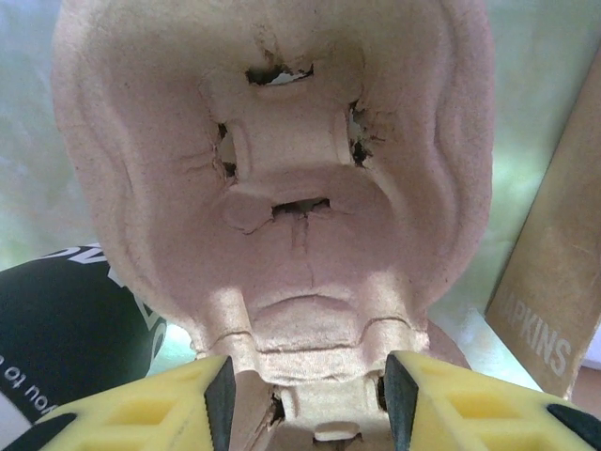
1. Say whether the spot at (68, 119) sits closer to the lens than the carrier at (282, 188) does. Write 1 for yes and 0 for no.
1
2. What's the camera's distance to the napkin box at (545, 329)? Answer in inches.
Approximately 4.9 in.
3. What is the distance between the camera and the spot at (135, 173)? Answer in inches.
The spot at (135, 173) sits about 3.9 in away.
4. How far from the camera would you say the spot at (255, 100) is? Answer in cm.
Somewhere near 12.7 cm.
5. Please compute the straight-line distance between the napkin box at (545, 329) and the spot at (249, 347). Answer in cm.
Around 10.0 cm, point to point.
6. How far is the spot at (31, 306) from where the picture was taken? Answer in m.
0.108 m or so.
